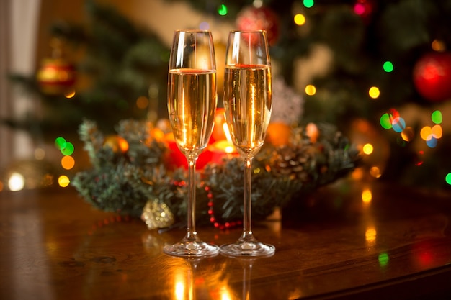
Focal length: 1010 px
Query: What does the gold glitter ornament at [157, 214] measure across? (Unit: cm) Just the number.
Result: 3.6
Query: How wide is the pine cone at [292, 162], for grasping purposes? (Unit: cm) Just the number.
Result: 5.0
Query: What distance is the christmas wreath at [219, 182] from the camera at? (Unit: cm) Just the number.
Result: 111.0
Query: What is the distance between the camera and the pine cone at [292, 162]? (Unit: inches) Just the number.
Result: 45.7
